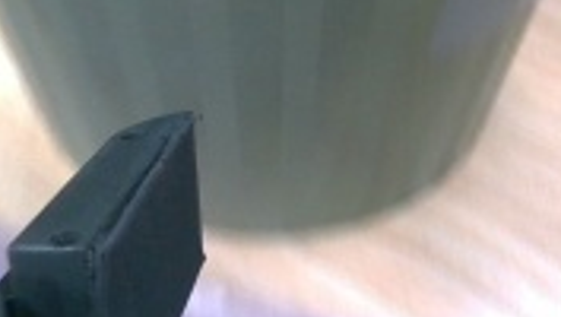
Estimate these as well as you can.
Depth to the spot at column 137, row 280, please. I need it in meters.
0.080 m

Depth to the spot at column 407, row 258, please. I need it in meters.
0.201 m

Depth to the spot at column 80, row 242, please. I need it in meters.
0.070 m

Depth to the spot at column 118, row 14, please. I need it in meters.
0.148 m

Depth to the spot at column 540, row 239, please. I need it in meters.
0.205 m

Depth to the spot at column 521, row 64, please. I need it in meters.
0.257 m

